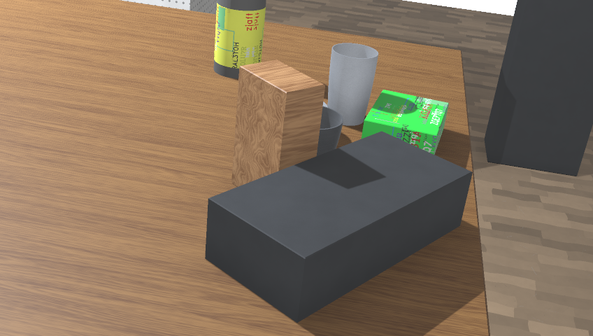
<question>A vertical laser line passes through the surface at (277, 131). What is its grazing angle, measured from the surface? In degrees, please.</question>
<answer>0 degrees</answer>
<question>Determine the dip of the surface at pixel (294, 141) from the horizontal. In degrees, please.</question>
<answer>90 degrees</answer>
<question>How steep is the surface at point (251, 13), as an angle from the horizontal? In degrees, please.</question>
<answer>90 degrees</answer>
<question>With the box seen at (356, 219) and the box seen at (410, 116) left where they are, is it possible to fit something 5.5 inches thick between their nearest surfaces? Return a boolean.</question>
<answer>False</answer>
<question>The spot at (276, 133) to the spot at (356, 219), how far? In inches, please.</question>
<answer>4.9 inches</answer>
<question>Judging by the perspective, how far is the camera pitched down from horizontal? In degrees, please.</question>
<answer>27 degrees</answer>
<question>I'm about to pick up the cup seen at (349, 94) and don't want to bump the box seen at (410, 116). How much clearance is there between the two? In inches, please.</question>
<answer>0.4 inches</answer>
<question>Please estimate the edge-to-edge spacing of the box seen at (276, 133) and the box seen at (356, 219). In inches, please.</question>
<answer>0.4 inches</answer>
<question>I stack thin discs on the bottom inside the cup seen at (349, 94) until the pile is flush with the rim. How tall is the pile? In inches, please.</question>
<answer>3.2 inches</answer>
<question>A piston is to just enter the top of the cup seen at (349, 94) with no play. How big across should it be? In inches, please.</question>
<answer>2.1 inches</answer>
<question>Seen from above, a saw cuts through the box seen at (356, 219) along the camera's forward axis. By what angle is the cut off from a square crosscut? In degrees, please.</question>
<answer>46 degrees</answer>
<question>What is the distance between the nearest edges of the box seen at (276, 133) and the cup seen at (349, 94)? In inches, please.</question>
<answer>6.3 inches</answer>
